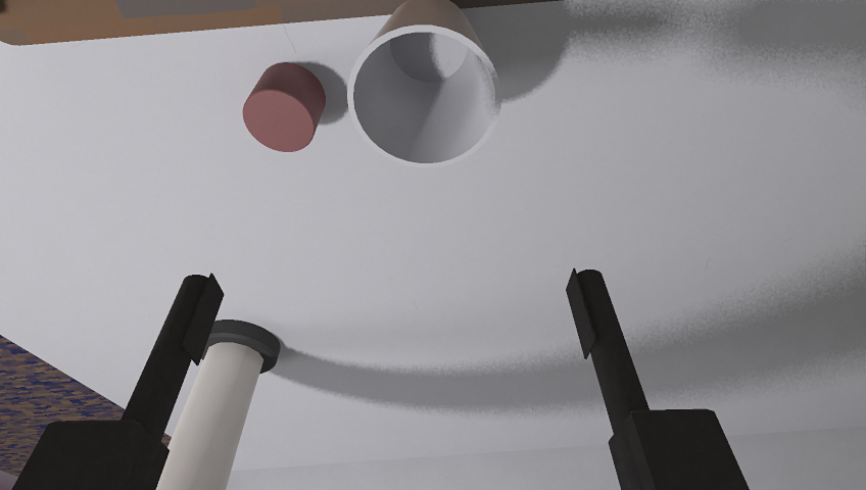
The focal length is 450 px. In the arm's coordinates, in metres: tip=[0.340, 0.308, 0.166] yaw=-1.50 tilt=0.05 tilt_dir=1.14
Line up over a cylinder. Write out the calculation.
Cylinder: at (285, 107)
Where the gripper would land: (420, 38)
Error right in the image: about -0.080 m
Error up in the image: about -0.029 m
Image right, in the arm's axes = (cos(yaw), sin(yaw)) = (cos(-1.50), sin(-1.50)) = (0.071, -0.997)
Image up, in the arm's axes = (-sin(yaw), cos(yaw)) = (0.997, 0.071)
Move = error right * image right + error up * image up = -0.080 * (0.071, -0.997) + (-0.029) * (0.997, 0.071) = (-0.035, 0.078) m
New position = tip + move = (0.340, 0.308) + (-0.035, 0.078) = (0.305, 0.386) m
Distance to move = sqrt((-0.035)^2 + 0.078^2) = 0.085 m
Lined up already (within 0.02 m)? 0.085 >= 0.02, so no
